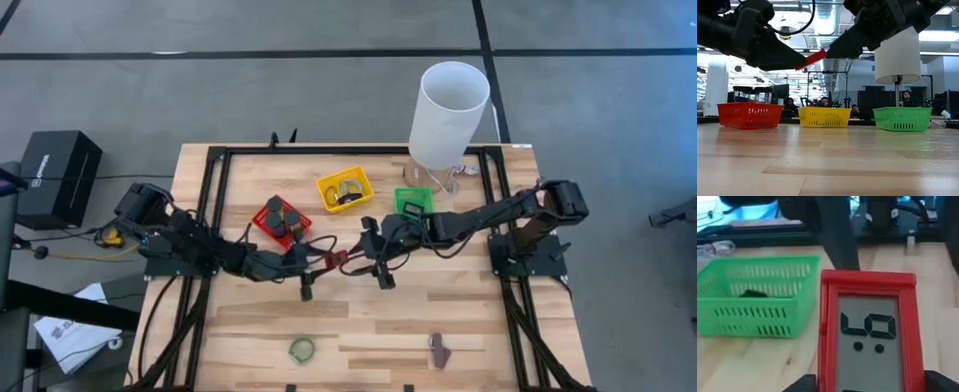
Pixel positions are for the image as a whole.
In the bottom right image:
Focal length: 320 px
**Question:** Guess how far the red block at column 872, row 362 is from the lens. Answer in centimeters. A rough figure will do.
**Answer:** 10 centimeters

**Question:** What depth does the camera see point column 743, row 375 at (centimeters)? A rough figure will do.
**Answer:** 31 centimeters

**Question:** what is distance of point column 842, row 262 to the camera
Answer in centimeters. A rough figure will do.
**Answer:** 13 centimeters

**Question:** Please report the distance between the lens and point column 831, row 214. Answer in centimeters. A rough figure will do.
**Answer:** 14 centimeters

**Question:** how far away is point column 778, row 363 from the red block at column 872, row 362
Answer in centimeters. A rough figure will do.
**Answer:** 24 centimeters

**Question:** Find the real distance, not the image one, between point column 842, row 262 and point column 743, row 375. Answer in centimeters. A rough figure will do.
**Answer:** 22 centimeters

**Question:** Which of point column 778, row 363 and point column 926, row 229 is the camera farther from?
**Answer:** point column 926, row 229

